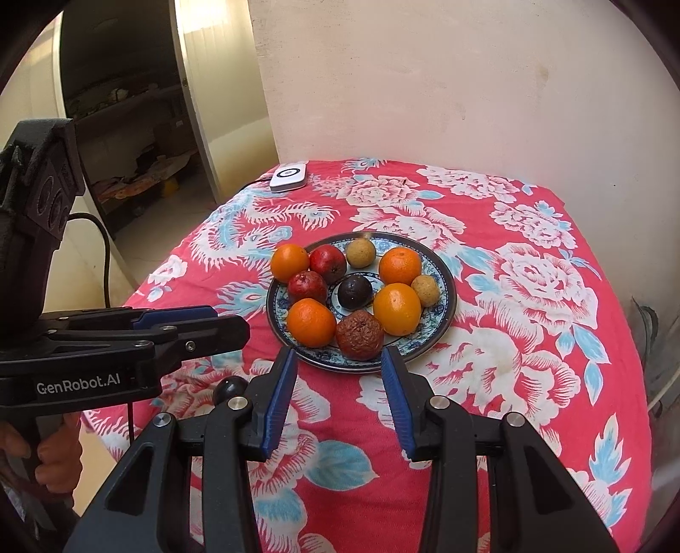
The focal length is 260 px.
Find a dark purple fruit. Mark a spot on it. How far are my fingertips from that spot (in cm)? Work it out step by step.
Where the fingertips would meet: pixel (343, 358), depth ≈ 12.9 cm
Dark purple fruit: pixel (355, 290), depth ≈ 19.0 cm
Ahead = object depth - fingertip depth = 19.0 - 12.9 = 6.1 cm
Right of the fingertips ≈ 0.9 cm
Down from the fingertips ≈ -3.3 cm
Straight-line distance = √(ahead² + right² + down²) = √(6.1² + 0.9² + (-3.3)²) = 7.0 cm
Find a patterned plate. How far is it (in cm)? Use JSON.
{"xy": [435, 319], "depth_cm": 17.8}
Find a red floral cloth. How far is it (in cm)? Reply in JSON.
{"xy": [539, 342], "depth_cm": 15.4}
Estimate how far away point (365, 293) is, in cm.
19.2
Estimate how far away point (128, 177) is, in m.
2.15
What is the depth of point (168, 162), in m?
2.26
